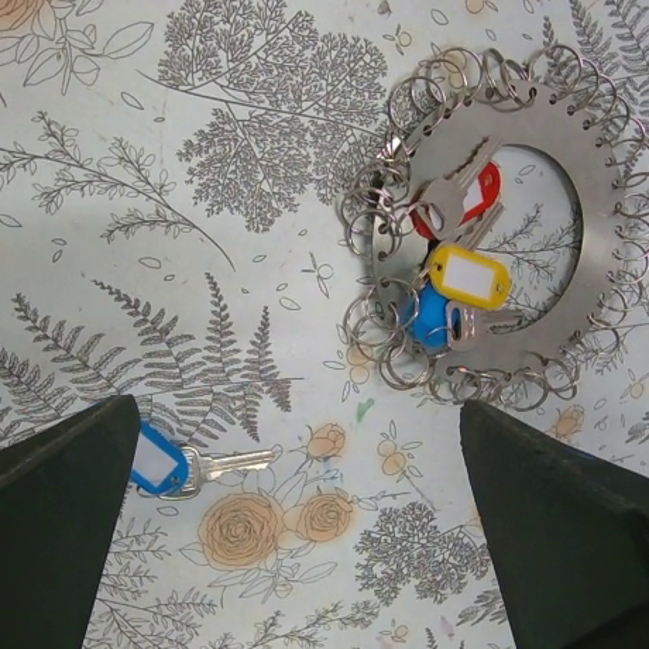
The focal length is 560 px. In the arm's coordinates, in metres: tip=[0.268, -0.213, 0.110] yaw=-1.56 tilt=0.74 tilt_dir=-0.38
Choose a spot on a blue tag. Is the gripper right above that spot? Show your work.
Blue tag: at (161, 464)
Where the gripper would land: (228, 344)
Offset right in the image ≈ -0.031 m
Offset up in the image ≈ -0.048 m
Image right, in the arm's axes = (cos(yaw), sin(yaw)) = (cos(-1.56), sin(-1.56)) = (0.011, -1.000)
Image up, in the arm's axes = (-sin(yaw), cos(yaw)) = (1.000, 0.011)
Move = offset right × image right + offset up × image up = -0.031 × (0.011, -1.000) + (-0.048) × (1.000, 0.011) = (-0.048, 0.030) m
Target = tip + move = (0.268, -0.213) + (-0.048, 0.030) = (0.220, -0.183) m
Length of the move = √((-0.048)² + 0.030²) = 0.057 m
Lined up (within 0.02 m)? 0.057 ≥ 0.02, so no
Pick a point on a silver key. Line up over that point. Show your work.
Silver key: at (205, 469)
Where the gripper would land: (228, 344)
Offset right in the image ≈ -0.011 m
Offset up in the image ≈ -0.057 m
Image right, in the arm's axes = (cos(yaw), sin(yaw)) = (cos(-1.56), sin(-1.56)) = (0.011, -1.000)
Image up, in the arm's axes = (-sin(yaw), cos(yaw)) = (1.000, 0.011)
Move = offset right × image right + offset up × image up = -0.011 × (0.011, -1.000) + (-0.057) × (1.000, 0.011) = (-0.057, 0.010) m
Target = tip + move = (0.268, -0.213) + (-0.057, 0.010) = (0.211, -0.203) m
Length of the move = √((-0.057)² + 0.010²) = 0.058 m
Lined up to begin with (within 0.02 m)? 0.058 ≥ 0.02, so no
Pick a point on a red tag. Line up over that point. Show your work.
Red tag: at (484, 193)
Where the gripper would land: (228, 344)
Offset right in the image ≈ 0.116 m
Offset up in the image ≈ 0.064 m
Image right, in the arm's axes = (cos(yaw), sin(yaw)) = (cos(-1.56), sin(-1.56)) = (0.011, -1.000)
Image up, in the arm's axes = (-sin(yaw), cos(yaw)) = (1.000, 0.011)
Move = offset right × image right + offset up × image up = 0.116 × (0.011, -1.000) + 0.064 × (1.000, 0.011) = (0.065, -0.115) m
Target = tip + move = (0.268, -0.213) + (0.065, -0.115) = (0.333, -0.328) m
Length of the move = √(0.065² + (-0.115)²) = 0.132 m
Lined up to begin with (within 0.02 m)? 0.132 ≥ 0.02, so no
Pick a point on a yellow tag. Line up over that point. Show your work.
Yellow tag: at (464, 275)
Where the gripper would land: (228, 344)
Offset right in the image ≈ 0.103 m
Offset up in the image ≈ 0.027 m
Image right, in the arm's axes = (cos(yaw), sin(yaw)) = (cos(-1.56), sin(-1.56)) = (0.011, -1.000)
Image up, in the arm's axes = (-sin(yaw), cos(yaw)) = (1.000, 0.011)
Move = offset right × image right + offset up × image up = 0.103 × (0.011, -1.000) + 0.027 × (1.000, 0.011) = (0.028, -0.103) m
Target = tip + move = (0.268, -0.213) + (0.028, -0.103) = (0.296, -0.316) m
Length of the move = √(0.028² + (-0.103)²) = 0.107 m
Lined up to begin with (within 0.02 m)? 0.107 ≥ 0.02, so no
